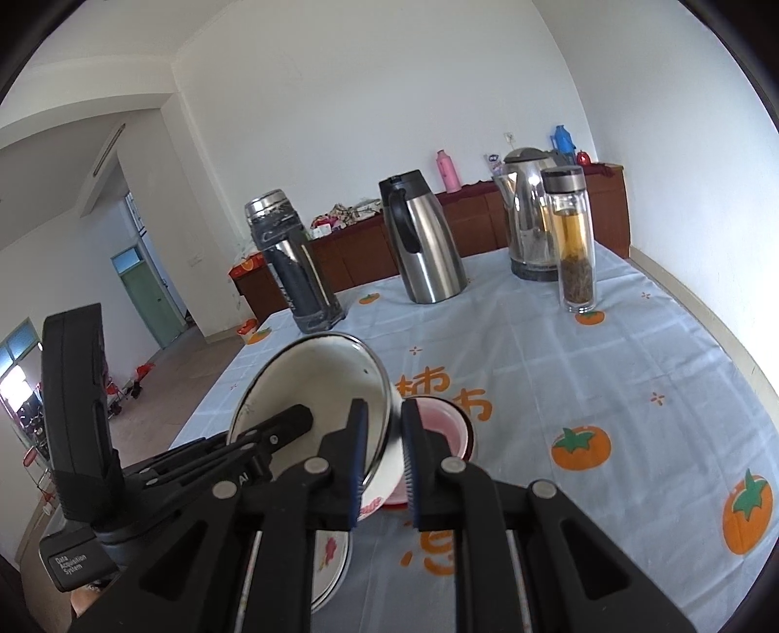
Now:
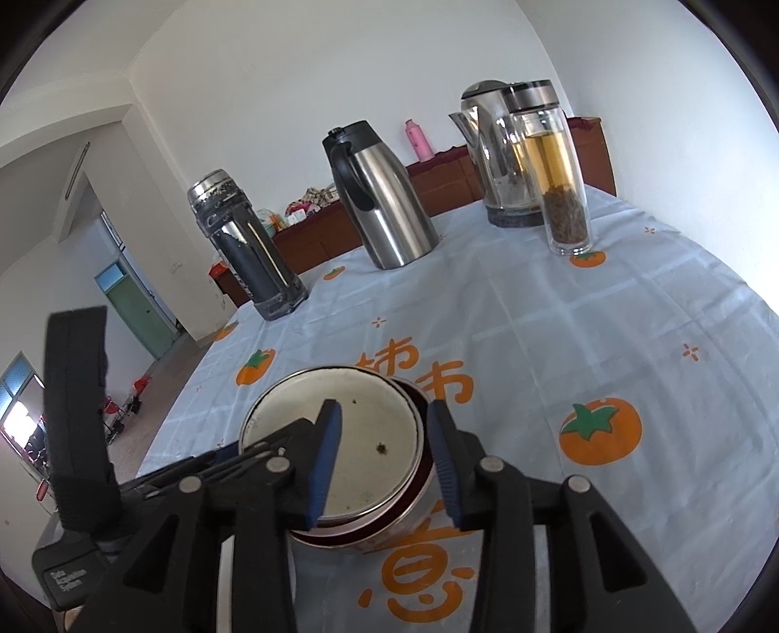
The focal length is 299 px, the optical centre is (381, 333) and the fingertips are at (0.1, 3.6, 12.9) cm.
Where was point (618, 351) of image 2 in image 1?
[600, 392]
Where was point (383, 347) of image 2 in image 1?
[420, 372]
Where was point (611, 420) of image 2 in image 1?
[589, 441]
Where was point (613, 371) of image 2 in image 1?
[595, 406]
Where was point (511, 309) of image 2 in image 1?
[525, 352]
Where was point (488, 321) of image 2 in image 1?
[506, 360]
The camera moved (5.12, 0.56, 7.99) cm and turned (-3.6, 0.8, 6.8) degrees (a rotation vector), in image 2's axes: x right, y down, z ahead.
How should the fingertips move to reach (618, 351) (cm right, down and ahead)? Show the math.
Match in image 1: (600, 392)
Lens distortion: too large to triangulate
Depth ≈ 18.9 cm
Right of the camera ≈ 19.6 cm
Down from the camera ≈ 1.5 cm
From the fingertips = (right, down, depth) - fingertips = (19.6, 1.5, 18.9) - (0.1, 3.6, 12.9) = (19.5, -2.1, 6.0) cm
Would closing now pinch that exact spot? no
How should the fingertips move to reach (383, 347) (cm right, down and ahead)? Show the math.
Match in image 1: (420, 372)
Lens distortion: small
Without the rotation = (420, 372) rotated by (3.6, -0.8, -6.8) degrees = (419, 348)
Shift in x = 419 - 383 = 36 px
Pixels from centre = 419 - 381 = 38 px
Depth = (focal length × move right - pixels from centre × move ahead) / shift = (299 × 5.12 - 38 × 7.99) / 36 = (1530.88 - 303.62) / 36 = 1227.26 / 36 = 34.1 cm
Right of the camera = (x - centre x) × depth / focal length = (383 - 381) × 34.1 / 299 = 0.2 cm
Down from the camera = (y - centre y) × depth / focal length = (347 - 333) × 34.1 / 299 = 1.6 cm
From the fingertips = (right, down, depth) - fingertips = (0.2, 1.6, 34.1) - (0.1, 3.6, 12.9) = (0.1, -2.0, 21.2) cm
Would closing now pinch that exact spot? no
